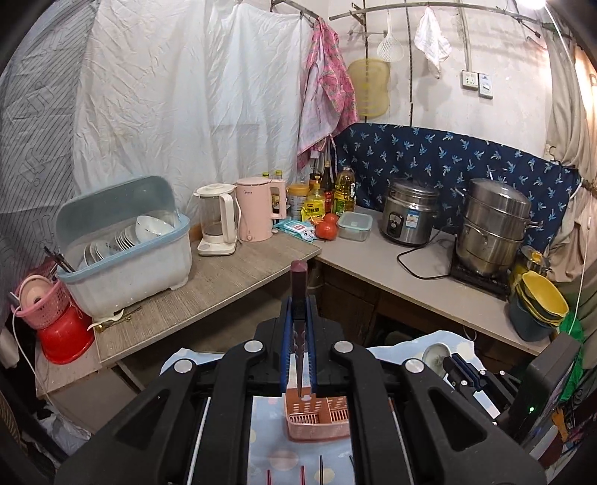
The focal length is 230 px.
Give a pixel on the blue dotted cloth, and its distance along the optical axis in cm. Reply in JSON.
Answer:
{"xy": [268, 429], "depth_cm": 32.1}

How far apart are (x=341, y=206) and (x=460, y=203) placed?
639 mm

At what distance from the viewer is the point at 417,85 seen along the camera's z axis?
92.0cm

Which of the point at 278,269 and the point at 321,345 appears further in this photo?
the point at 278,269

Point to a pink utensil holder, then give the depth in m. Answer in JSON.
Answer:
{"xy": [317, 414], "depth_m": 0.340}

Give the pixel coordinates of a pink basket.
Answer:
[44, 305]

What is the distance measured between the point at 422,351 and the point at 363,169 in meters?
1.080

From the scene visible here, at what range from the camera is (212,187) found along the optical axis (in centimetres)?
77.8

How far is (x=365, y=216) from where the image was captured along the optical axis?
105.3cm

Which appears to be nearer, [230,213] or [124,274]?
[124,274]

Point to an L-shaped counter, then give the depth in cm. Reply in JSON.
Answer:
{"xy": [231, 276], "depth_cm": 68.1}

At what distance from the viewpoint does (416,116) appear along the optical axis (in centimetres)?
100.5

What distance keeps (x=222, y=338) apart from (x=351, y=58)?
1.700 meters

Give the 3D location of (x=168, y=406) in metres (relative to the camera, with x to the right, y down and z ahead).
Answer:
(-0.037, 0.046, 0.044)

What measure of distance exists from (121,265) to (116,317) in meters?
0.167

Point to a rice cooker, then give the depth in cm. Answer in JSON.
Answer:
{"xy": [409, 212], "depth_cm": 86.2}

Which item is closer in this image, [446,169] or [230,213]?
[230,213]

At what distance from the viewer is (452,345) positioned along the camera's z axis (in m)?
0.452

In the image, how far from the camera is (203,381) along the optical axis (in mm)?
64

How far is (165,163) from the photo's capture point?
0.674 m

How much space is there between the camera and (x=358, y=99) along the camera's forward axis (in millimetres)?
1178

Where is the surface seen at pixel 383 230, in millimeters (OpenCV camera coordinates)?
(383, -52, 992)

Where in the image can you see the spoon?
[434, 354]
